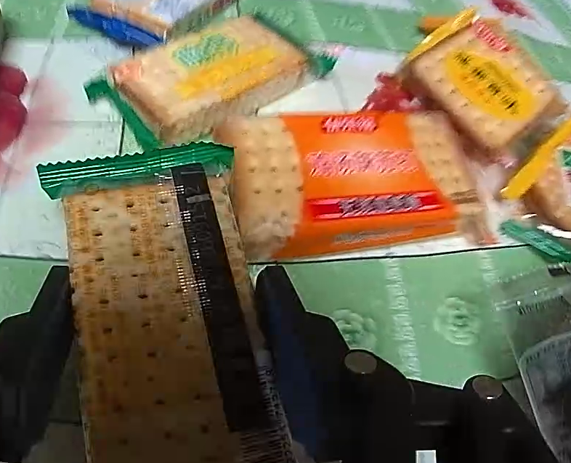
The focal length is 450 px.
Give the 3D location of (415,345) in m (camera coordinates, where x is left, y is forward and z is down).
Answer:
(-0.049, 0.157, 0.042)

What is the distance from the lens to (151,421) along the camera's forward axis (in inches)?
3.64

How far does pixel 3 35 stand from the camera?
189 millimetres

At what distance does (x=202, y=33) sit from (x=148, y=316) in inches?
5.76

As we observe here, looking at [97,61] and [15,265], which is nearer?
[15,265]

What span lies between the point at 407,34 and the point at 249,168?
0.185 m

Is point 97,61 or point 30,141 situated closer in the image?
point 30,141

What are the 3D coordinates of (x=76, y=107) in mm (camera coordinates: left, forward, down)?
(93, 180, -56)

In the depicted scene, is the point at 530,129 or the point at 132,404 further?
the point at 530,129

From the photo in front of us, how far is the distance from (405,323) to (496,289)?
5.0 centimetres

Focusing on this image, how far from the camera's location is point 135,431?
90mm

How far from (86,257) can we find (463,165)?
0.500ft

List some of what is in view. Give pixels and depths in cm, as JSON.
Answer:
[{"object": "table", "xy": [406, 309], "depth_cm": 16.4}, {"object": "green-edged cracker pack", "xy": [165, 337], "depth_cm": 10.3}]

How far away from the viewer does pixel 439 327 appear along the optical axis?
163 mm

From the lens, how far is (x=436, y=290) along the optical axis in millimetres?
171

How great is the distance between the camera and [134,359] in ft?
0.324

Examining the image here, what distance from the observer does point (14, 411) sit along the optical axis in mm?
66

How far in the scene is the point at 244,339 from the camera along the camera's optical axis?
0.109 meters
